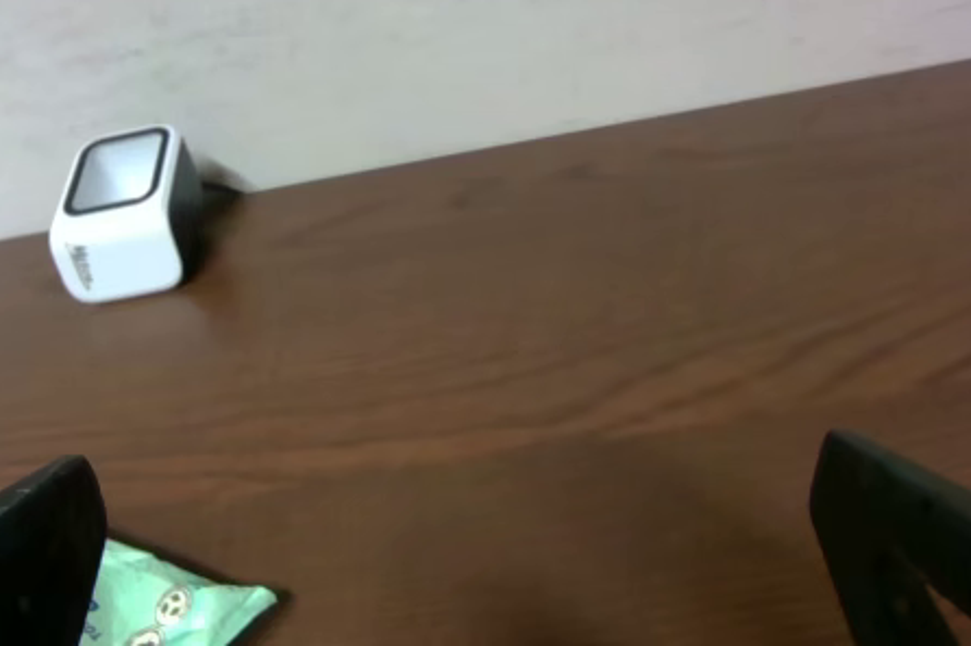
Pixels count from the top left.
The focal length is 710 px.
> Along the approach vector, what's the offset from the TCP to the small white scanner at <125, 218>?
Looks like 37.0 centimetres.
> Which way should I jog the tool to line it up with the small white scanner at <125, 218>, left or right?
It's left for the small white scanner at <125, 218>.
